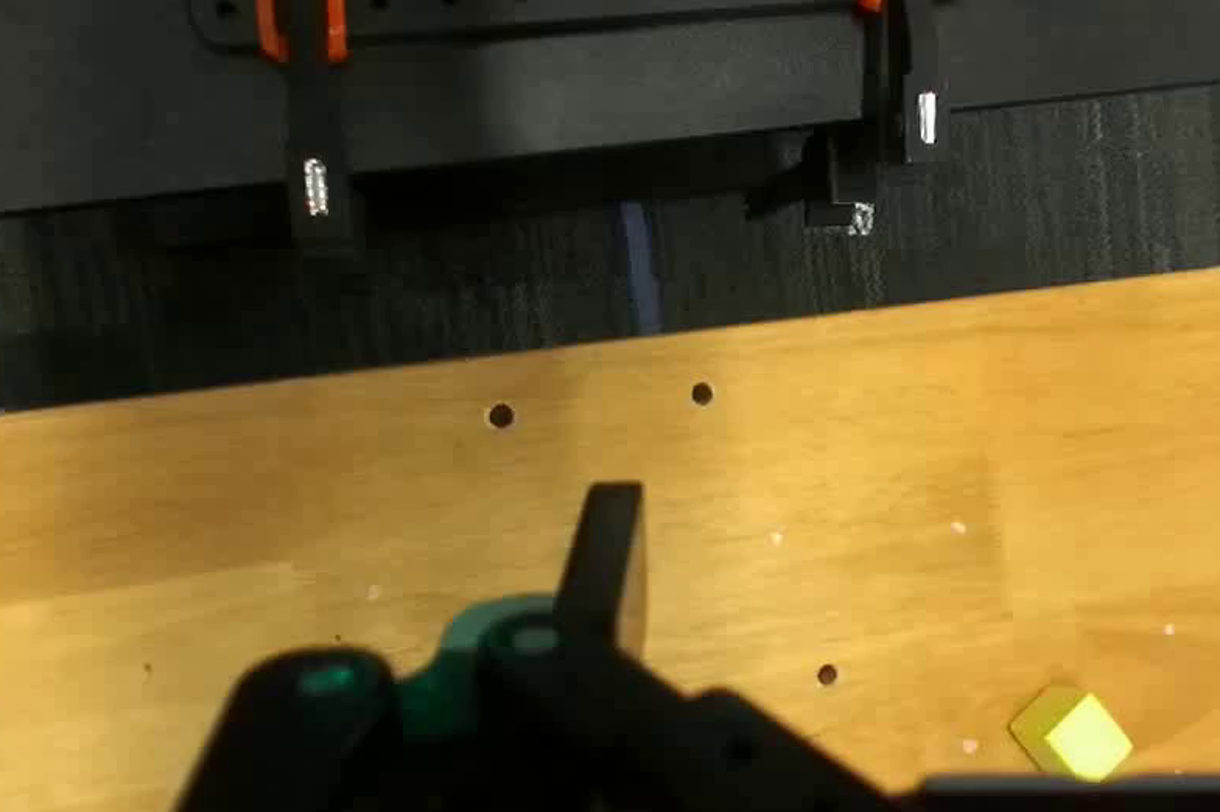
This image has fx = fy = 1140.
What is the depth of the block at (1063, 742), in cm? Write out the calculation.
Actual span ~ 4.0 cm
Endpoints: (1037, 764), (1105, 708)
Span in pixels = sqrt((1105 - 1037)**2 + (764 - 708)**2) = 88 px
Depth = focal length * actual span / span in pixels = 1140 * 4.0 / 88 = 51.8 cm
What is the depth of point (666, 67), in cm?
47.9
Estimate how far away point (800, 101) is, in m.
0.494
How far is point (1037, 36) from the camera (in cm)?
51.8
